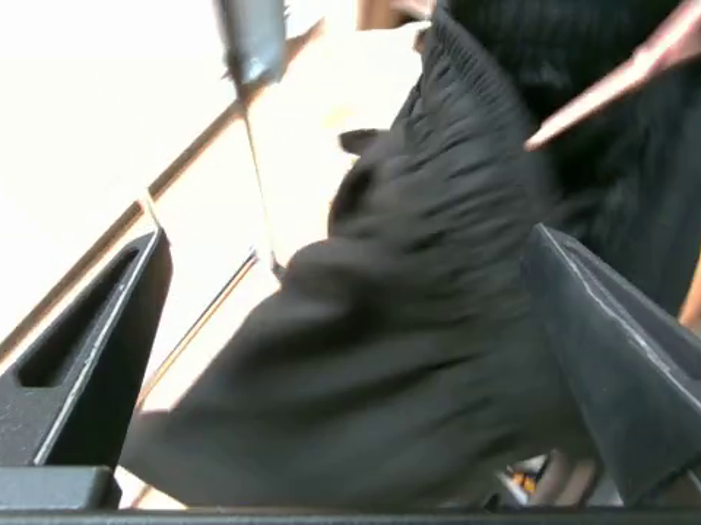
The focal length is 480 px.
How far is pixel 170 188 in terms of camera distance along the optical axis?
1.495 meters

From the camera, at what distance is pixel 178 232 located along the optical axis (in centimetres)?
143.9

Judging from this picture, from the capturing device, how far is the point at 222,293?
137.0 cm

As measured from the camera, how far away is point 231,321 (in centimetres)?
133.2

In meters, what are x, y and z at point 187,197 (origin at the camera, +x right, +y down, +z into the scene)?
(-0.526, -0.210, 1.489)

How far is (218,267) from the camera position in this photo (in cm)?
140.1

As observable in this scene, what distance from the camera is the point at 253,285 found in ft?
4.574

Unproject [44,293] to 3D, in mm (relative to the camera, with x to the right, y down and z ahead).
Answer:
(-879, 90, 1290)

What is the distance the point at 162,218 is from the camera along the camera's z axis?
4.782 ft

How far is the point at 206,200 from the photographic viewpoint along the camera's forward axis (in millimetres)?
1487

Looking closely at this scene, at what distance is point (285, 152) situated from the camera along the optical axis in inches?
61.90
